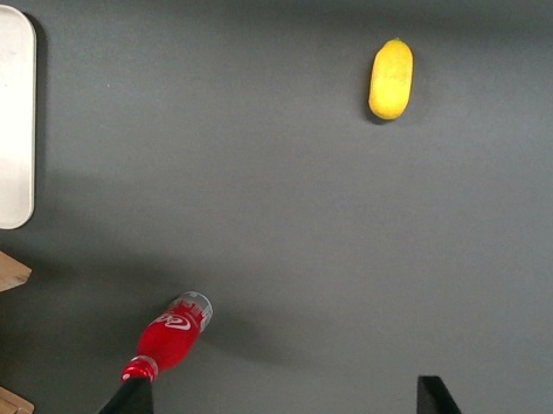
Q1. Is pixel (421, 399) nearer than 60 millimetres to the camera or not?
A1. no

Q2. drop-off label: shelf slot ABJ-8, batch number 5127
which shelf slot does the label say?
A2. the label says shelf slot ABJ-8.

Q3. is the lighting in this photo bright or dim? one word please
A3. dim

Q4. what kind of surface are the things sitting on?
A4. they're on a plain, flat grey surface.

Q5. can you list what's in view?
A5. a red bottle, a yellow oblong object, a white tray-like thing, wooden pieces and dark gripper tips

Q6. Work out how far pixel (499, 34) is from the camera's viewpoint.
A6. About 529 millimetres.

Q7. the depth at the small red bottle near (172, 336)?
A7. 477 millimetres.

